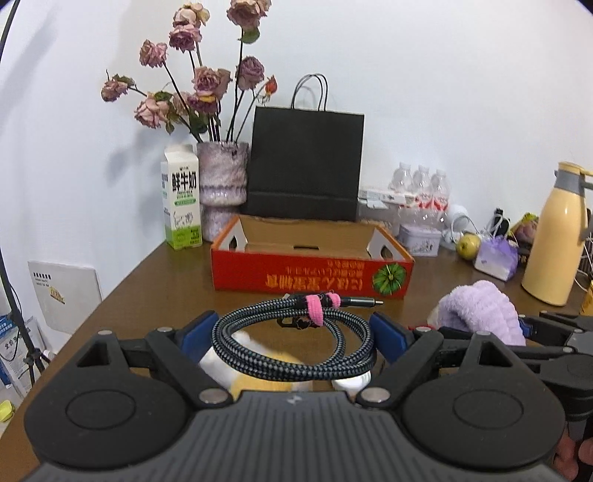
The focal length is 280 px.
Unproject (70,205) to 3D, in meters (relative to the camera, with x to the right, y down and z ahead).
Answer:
(-0.759, -0.142, 0.696)

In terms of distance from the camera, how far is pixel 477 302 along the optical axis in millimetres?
165

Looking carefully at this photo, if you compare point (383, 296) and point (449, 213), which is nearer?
point (383, 296)

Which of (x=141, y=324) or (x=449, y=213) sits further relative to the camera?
(x=449, y=213)

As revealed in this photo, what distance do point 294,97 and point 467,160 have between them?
1.841ft

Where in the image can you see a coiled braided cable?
[297,345]

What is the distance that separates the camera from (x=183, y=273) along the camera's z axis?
48.5cm

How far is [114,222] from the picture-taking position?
2.395 ft

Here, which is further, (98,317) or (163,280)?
(163,280)

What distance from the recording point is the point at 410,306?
1.387 ft

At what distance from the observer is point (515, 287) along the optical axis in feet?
1.610

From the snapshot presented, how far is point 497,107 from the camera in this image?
0.651 m

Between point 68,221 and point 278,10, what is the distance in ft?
3.085

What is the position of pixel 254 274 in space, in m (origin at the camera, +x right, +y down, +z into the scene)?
(-0.063, 0.042, 0.425)

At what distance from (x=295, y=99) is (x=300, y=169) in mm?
216

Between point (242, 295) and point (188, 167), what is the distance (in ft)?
1.033

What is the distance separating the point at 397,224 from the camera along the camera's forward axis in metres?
0.704

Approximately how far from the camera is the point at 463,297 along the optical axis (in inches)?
6.90

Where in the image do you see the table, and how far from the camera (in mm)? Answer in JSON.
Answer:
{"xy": [148, 293], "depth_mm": 406}
